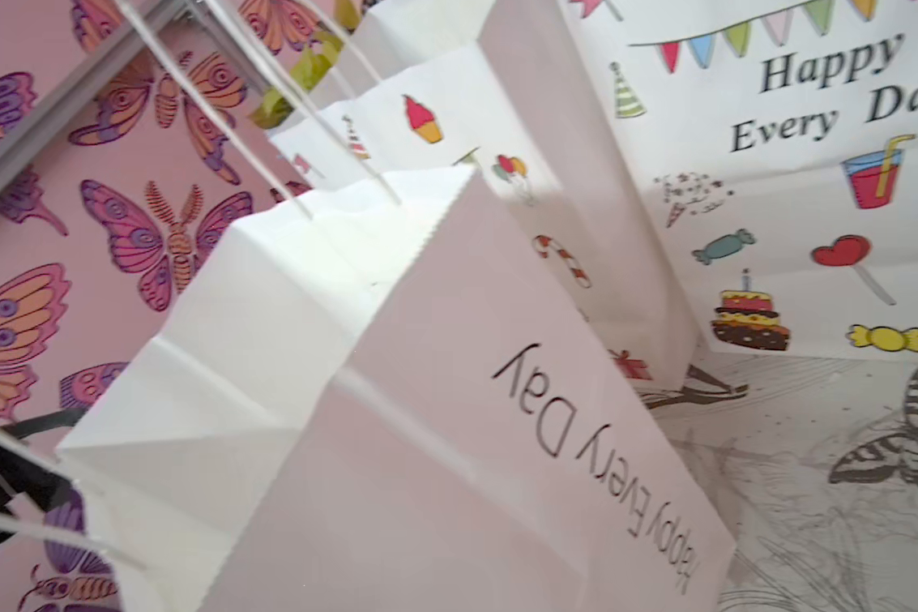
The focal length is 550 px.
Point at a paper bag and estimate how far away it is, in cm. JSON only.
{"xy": [382, 477], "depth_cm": 15.0}
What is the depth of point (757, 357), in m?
0.39
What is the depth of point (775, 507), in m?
0.33
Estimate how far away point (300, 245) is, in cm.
28.9
